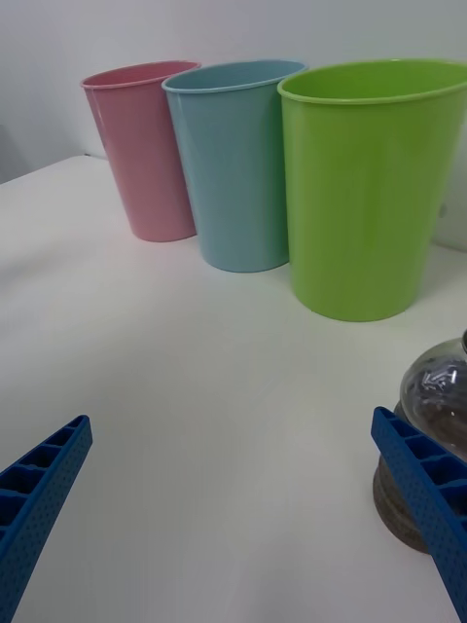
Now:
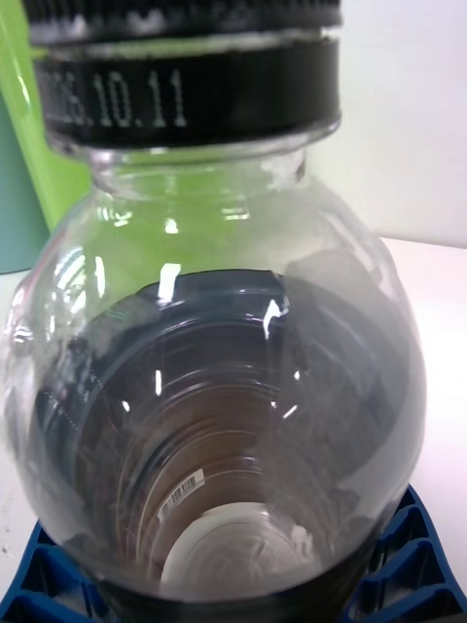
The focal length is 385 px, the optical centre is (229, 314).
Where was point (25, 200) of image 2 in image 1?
[277, 226]
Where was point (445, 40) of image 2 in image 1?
out of view
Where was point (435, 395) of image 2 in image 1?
out of view
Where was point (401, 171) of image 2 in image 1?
out of view
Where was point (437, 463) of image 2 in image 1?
out of view
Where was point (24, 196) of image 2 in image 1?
[277, 223]
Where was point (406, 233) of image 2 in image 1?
out of view
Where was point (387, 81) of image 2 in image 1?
out of view
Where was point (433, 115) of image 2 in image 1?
out of view
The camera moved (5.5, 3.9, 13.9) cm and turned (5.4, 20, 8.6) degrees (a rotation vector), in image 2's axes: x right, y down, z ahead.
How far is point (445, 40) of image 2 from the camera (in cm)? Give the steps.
Same point in image 1: out of view, so can't triangulate
Depth ≈ 28.6 cm
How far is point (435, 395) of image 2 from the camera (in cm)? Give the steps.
Same point in image 1: out of view, so can't triangulate
Depth ≈ 22.1 cm
